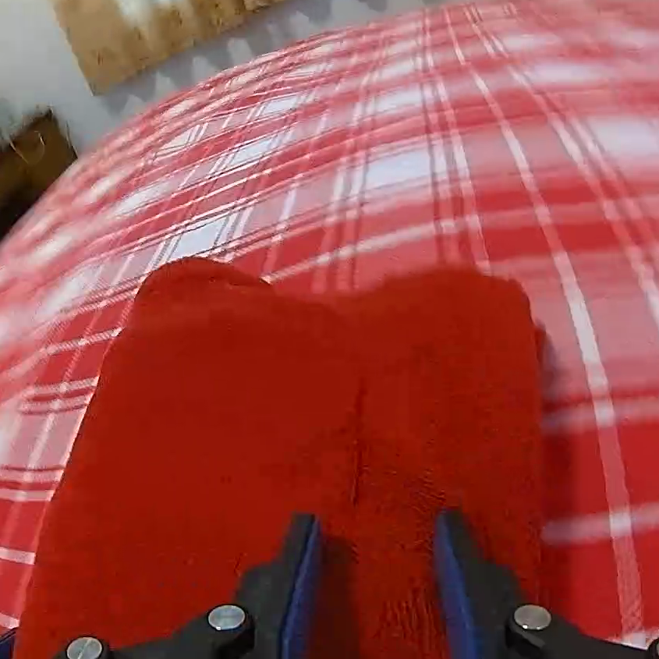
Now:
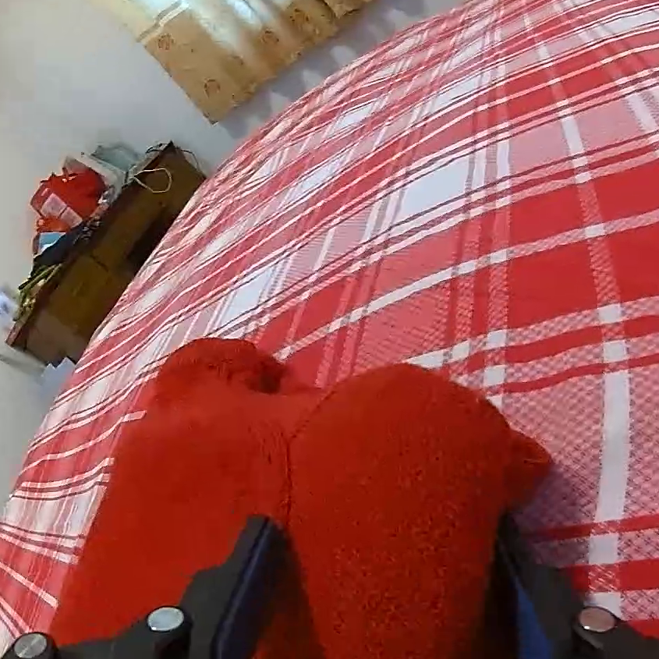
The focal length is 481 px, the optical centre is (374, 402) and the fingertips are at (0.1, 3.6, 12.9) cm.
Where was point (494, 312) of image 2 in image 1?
[476, 252]
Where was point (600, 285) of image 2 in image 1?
[551, 244]
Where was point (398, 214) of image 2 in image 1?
[367, 183]
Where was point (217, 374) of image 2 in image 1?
[221, 283]
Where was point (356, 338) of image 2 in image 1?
[351, 267]
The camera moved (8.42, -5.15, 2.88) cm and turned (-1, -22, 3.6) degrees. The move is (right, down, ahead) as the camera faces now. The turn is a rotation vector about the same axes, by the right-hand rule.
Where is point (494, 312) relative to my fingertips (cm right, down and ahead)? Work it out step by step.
Same point in image 1: (476, 252)
Lens distortion: small
Without the rotation = (476, 252) rotated by (1, 22, -3.6) degrees = (687, 202)
Parallax in x = 687 − 494 = 193 px
Pixels from centre = 687 − 374 = 313 px
Depth = (focal length × move right − pixels from centre × move ahead) / parallax = (481 × 8.42 − 313 × 2.88) / 193 = (4050.02 − 901.44) / 193 = 3148.58 / 193 = 16.3 cm
Right of the camera ≈ 4.2 cm
Down from the camera ≈ -3.2 cm
Offset = (right, down, depth) − fingertips = (4.2, -3.2, 16.3) − (0.1, 3.6, 12.9) = (4.1, -6.8, 3.4) cm
Between the fingers? no
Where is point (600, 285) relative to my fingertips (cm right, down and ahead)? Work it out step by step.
Same point in image 1: (551, 244)
Lens distortion: large, but it mostly cancels out here
Without the rotation = (551, 244) rotated by (1, 22, -3.6) degrees = (797, 171)
Parallax in x = 797 − 600 = 197 px
Pixels from centre = 797 − 374 = 423 px
Depth = (focal length × move right − pixels from centre × move ahead) / parallax = (481 × 8.42 − 423 × 2.88) / 197 = (4050.02 − 1218.24) / 197 = 2831.78 / 197 = 14.4 cm
Right of the camera ≈ 7.5 cm
Down from the camera ≈ -3.9 cm
Offset = (right, down, depth) − fingertips = (7.5, -3.9, 14.4) − (0.1, 3.6, 12.9) = (7.4, -7.5, 1.5) cm
Between the fingers? no
